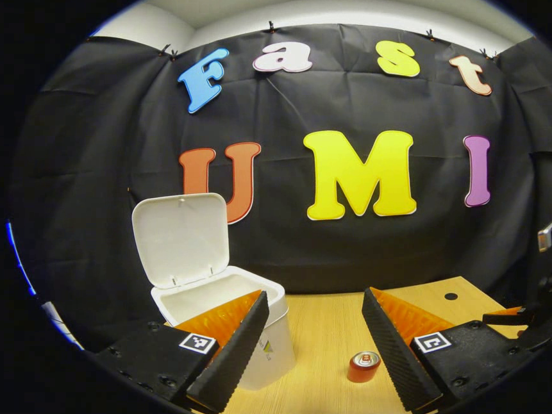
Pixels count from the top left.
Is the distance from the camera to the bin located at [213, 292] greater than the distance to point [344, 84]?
Nope.
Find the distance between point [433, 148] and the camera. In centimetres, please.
50.1 cm.
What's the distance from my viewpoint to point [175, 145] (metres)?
0.715 m.
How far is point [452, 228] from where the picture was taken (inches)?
20.2 in.
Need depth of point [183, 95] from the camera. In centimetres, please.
70.0 cm.
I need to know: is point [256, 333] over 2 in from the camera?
Yep.
